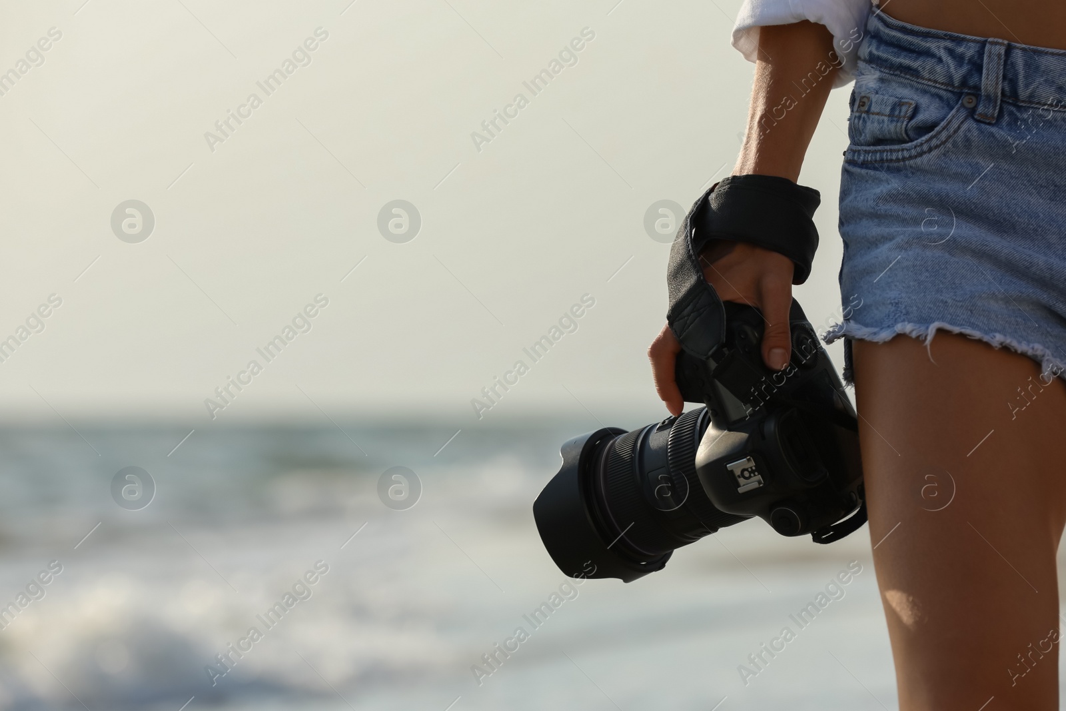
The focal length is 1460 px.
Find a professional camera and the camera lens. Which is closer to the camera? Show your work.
Professional camera: pixel (712, 460), depth ≈ 92.5 cm
Camera lens: pixel (627, 499), depth ≈ 102.3 cm
Depths: 92.5 < 102.3
Closer: professional camera
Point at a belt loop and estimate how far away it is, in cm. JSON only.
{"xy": [991, 81], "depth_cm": 82.3}
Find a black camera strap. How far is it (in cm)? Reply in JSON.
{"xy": [735, 222], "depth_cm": 87.7}
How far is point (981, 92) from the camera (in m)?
0.826
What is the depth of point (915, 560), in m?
0.771
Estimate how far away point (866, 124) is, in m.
0.860
